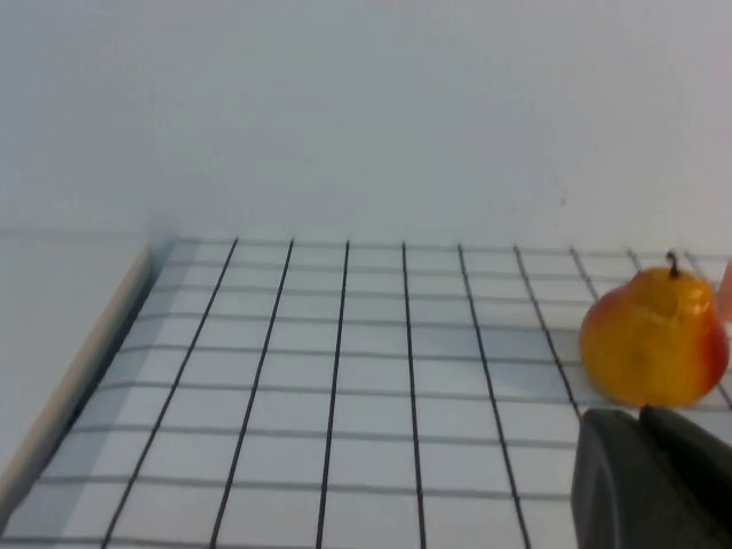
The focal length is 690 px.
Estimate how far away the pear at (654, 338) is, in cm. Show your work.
True span ≈ 7.1 cm
Opposite edges: (620, 286), (696, 401)
Span in pixels = √((696 − 620)² + (401 − 286)²) = 138 px
Depth = focal length × true span ÷ span in pixels = 690 × 7.1 ÷ 138 = 35.5 cm
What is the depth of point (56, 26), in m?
0.450
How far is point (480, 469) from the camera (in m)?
0.335
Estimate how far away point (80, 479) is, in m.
0.323
